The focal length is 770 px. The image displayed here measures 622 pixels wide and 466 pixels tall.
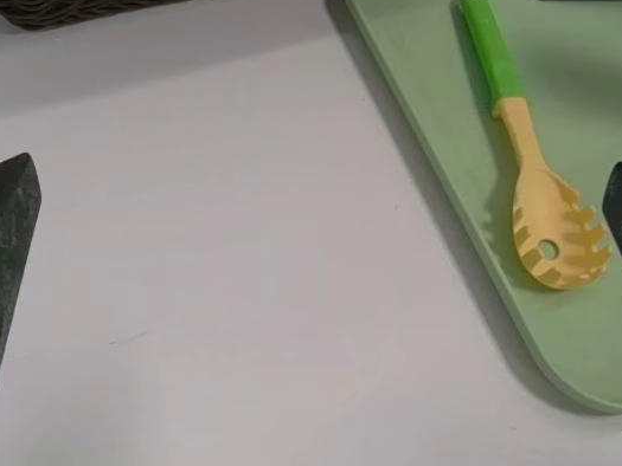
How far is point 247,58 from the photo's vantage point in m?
0.381

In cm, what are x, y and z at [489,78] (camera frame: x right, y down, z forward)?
(8.6, -7.5, 37.4)

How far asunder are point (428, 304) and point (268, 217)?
3.07 inches

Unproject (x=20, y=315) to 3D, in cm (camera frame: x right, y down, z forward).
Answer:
(-11.8, 3.3, 30.3)

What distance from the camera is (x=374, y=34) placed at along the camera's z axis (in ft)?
1.254

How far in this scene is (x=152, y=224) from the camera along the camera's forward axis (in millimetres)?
330

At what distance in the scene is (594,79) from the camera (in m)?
0.395

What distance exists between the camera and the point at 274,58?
38.3cm

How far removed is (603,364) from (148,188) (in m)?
0.205

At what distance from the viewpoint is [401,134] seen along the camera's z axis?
1.210 feet

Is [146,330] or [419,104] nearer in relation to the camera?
[146,330]

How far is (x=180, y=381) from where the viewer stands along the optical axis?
0.297 metres

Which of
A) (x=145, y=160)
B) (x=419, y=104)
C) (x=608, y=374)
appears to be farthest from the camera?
(x=419, y=104)

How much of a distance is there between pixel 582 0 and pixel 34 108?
0.968 ft

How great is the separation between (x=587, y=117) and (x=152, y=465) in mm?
261

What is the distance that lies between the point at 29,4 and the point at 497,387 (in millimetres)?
269

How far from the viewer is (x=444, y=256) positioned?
0.338 metres

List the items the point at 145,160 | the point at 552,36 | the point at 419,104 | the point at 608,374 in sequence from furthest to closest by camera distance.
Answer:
1. the point at 552,36
2. the point at 419,104
3. the point at 145,160
4. the point at 608,374

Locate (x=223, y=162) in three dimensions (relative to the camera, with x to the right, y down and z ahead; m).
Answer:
(-0.041, -0.032, 0.349)

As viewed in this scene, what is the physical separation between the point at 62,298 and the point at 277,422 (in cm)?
10.1

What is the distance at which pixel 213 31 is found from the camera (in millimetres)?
387

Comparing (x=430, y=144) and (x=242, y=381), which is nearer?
(x=242, y=381)

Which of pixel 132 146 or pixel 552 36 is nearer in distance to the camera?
pixel 132 146
